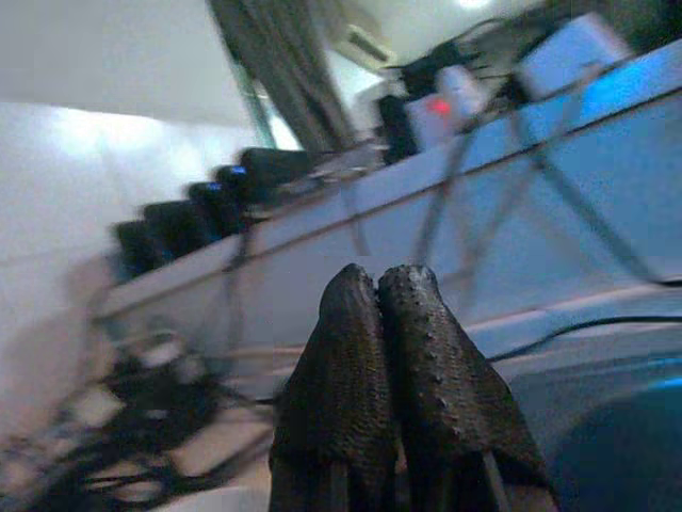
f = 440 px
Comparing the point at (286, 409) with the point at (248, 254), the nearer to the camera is the point at (286, 409).
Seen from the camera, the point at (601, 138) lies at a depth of 36.7 cm.
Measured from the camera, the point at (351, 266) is 9.9 cm away.
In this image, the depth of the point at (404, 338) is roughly 7.1 cm.
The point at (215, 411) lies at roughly 60.8 cm from the camera.
